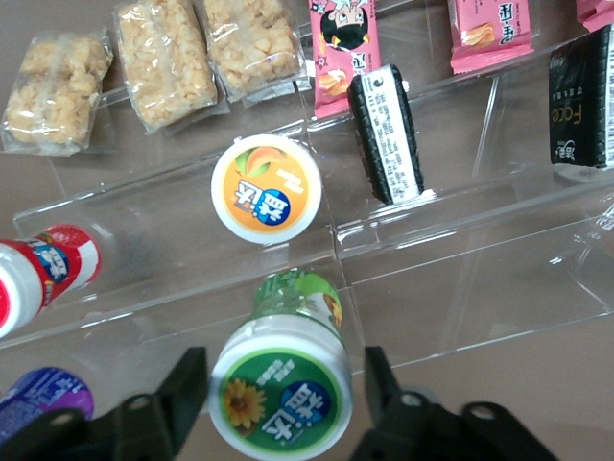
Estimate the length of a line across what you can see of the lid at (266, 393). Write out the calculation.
Real size ~ 5.3 cm
Opposite edges: (211, 378), (350, 416)
Size in the image = sqrt((350 - 211)**2 + (416 - 378)**2) = 144 px
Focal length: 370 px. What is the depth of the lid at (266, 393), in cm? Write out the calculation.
Distance from the camera = focal length * real size / size in the image = 370 * 5.3 / 144 = 13.6 cm
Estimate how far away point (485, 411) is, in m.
0.09
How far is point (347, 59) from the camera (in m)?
0.27
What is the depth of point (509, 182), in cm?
33.9
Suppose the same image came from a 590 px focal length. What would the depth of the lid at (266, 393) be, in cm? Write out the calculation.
Distance from the camera = focal length * real size / size in the image = 590 * 5.3 / 144 = 21.7 cm
